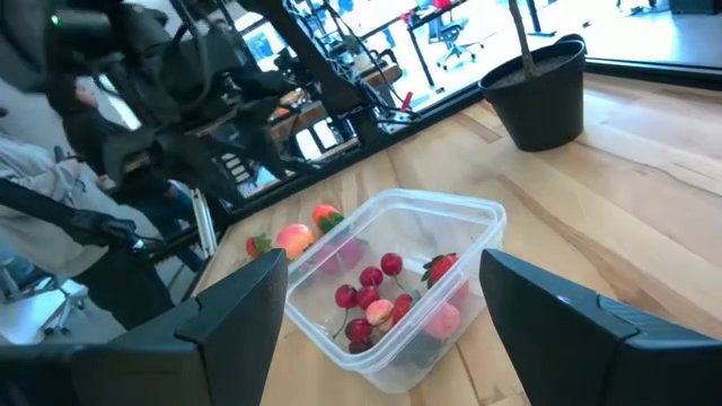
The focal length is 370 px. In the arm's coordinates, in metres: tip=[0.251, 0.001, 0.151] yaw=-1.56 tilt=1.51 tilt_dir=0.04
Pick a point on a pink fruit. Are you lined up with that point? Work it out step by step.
Pink fruit: at (442, 326)
Spot straight below the gripper: below the image
Error right in the image ≈ -0.014 m
Error up in the image ≈ 0.111 m
Image right, in the arm's axes = (cos(yaw), sin(yaw)) = (cos(-1.56), sin(-1.56)) = (0.011, -1.000)
Image up, in the arm's axes = (-sin(yaw), cos(yaw)) = (1.000, 0.011)
Move = error right × image right + error up × image up = -0.014 × (0.011, -1.000) + 0.111 × (1.000, 0.011) = (0.111, 0.015) m
New position = tip + move = (0.251, 0.001) + (0.111, 0.015) = (0.362, 0.016) m
Length of the move = √(0.111² + 0.015²) = 0.112 m
Lined up (within 0.02 m)? 0.112 ≥ 0.02, so no
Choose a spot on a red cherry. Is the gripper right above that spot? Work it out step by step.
Red cherry: at (392, 263)
Spot straight below the gripper: below the image
Error right in the image ≈ -0.048 m
Error up in the image ≈ 0.225 m
Image right, in the arm's axes = (cos(yaw), sin(yaw)) = (cos(-1.56), sin(-1.56)) = (0.011, -1.000)
Image up, in the arm's axes = (-sin(yaw), cos(yaw)) = (1.000, 0.011)
Move = error right × image right + error up × image up = -0.048 × (0.011, -1.000) + 0.225 × (1.000, 0.011) = (0.224, 0.050) m
New position = tip + move = (0.251, 0.001) + (0.224, 0.050) = (0.475, 0.051) m
Length of the move = √(0.224² + 0.050²) = 0.230 m
Lined up (within 0.02 m)? 0.230 ≥ 0.02, so no
